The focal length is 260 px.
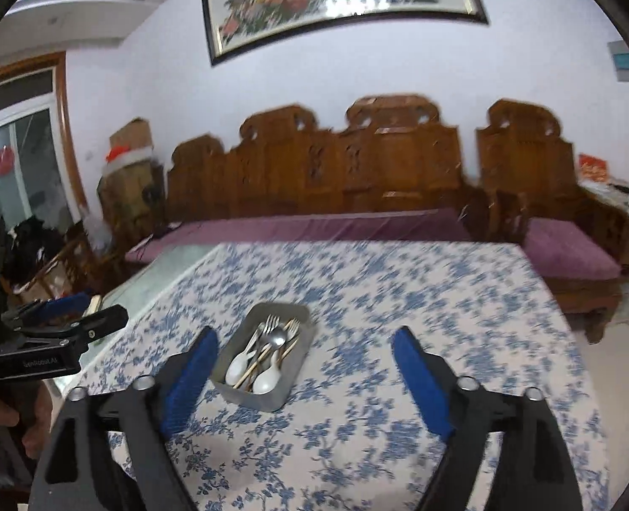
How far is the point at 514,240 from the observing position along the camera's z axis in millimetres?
728

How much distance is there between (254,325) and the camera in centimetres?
49.8

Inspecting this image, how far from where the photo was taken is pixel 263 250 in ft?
2.863

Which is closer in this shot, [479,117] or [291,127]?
[479,117]

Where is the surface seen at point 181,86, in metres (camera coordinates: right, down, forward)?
(-1.025, -1.333, 1.516)

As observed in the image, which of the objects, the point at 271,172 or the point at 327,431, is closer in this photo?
the point at 327,431

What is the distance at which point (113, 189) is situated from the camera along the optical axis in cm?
159.4

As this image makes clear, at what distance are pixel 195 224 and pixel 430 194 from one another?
5.139ft

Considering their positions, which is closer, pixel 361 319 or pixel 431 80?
pixel 361 319

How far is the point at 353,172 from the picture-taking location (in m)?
1.376

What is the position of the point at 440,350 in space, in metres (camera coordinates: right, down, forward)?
(0.219, 0.162, 0.389)

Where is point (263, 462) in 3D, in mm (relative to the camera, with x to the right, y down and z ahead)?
(-66, 275, 259)

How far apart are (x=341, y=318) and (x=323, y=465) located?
299 millimetres

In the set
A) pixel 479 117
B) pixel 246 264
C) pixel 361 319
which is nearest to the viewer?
pixel 361 319

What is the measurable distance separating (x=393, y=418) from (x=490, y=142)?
55.56 inches

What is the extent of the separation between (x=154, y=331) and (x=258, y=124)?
1386 mm

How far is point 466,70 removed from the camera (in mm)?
958

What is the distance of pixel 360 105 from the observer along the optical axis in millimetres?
1244

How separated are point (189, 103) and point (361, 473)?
220.4cm

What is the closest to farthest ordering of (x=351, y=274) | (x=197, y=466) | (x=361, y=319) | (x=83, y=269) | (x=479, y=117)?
(x=197, y=466)
(x=361, y=319)
(x=351, y=274)
(x=479, y=117)
(x=83, y=269)

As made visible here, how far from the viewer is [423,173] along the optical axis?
48.93 inches

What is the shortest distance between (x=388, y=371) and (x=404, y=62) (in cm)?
146.8

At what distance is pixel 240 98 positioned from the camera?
1.453 m
